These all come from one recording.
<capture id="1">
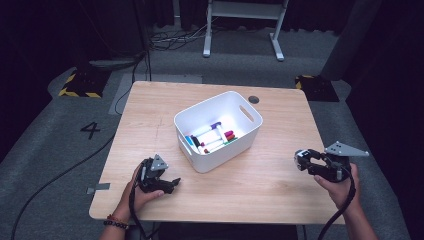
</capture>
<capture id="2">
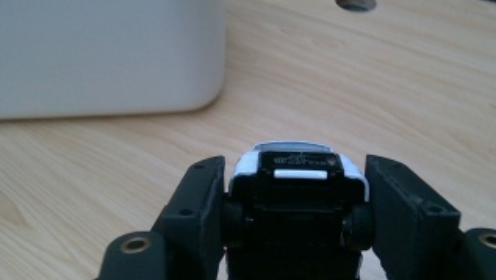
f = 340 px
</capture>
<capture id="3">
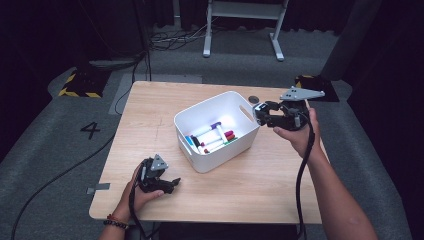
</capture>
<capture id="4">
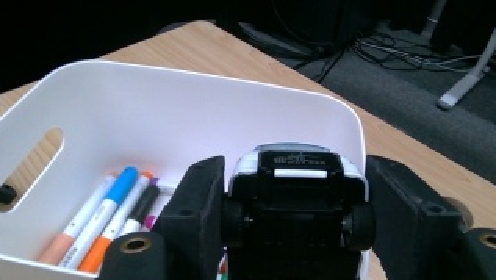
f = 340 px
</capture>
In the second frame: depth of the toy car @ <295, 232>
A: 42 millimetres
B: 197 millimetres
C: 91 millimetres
C
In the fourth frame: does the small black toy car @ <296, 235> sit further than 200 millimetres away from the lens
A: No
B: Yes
A
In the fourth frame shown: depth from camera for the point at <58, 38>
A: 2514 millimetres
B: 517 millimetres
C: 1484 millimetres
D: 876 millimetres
C
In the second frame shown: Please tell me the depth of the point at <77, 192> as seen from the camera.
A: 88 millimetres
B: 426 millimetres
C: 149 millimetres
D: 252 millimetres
D
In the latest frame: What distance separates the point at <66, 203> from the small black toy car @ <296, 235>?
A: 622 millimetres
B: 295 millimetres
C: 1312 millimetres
B
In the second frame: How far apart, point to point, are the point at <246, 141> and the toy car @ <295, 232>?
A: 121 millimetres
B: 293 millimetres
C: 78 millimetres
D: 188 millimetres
D
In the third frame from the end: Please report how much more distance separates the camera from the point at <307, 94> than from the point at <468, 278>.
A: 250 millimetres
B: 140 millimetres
A
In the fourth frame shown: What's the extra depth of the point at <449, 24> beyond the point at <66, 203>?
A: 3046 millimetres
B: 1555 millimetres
B
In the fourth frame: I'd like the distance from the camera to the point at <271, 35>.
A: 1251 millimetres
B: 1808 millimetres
B
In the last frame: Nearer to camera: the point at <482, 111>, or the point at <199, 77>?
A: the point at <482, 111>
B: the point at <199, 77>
B
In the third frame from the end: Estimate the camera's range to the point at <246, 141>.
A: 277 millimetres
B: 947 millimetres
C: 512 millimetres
A
